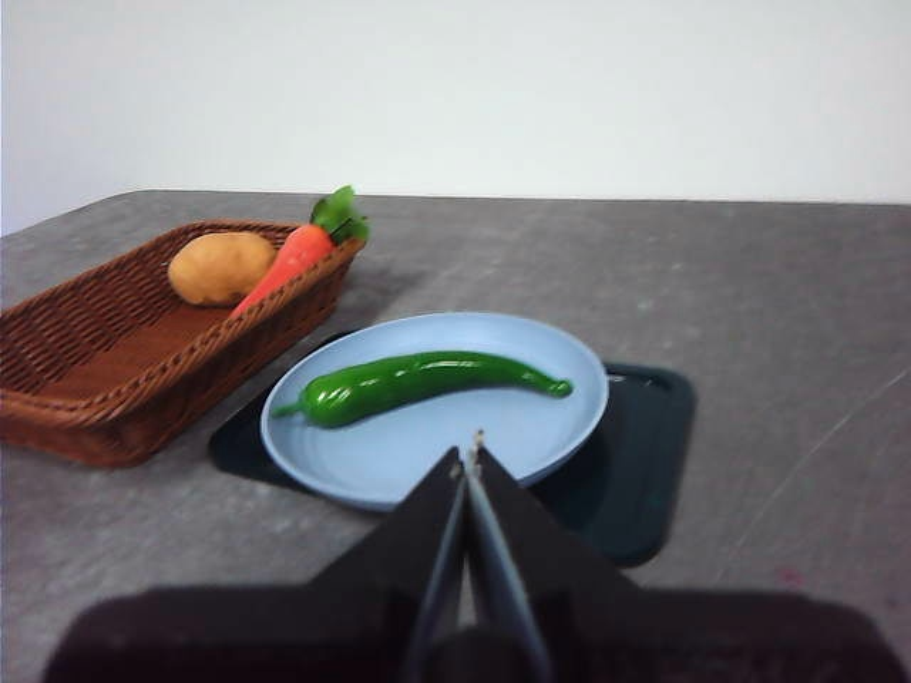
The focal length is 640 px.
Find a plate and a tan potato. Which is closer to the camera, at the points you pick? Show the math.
Plate: at (365, 463), depth ~ 36.0 cm
Tan potato: at (217, 269), depth ~ 51.6 cm
Comparison: 36.0 < 51.6
Answer: plate
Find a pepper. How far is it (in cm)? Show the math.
Pixel: (356, 392)
Opposite edges: (297, 400), (536, 368)
Size in the image = sqrt((536 - 297)**2 + (400 - 368)**2) = 241 px
Real size ~ 14.6 cm
Depth = focal length * real size / size in the image = 640 * 14.6 / 241 = 38.8 cm
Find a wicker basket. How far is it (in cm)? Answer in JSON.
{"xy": [111, 366], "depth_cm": 48.2}
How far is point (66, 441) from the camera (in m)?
0.36
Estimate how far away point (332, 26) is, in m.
0.76
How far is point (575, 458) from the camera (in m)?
0.35
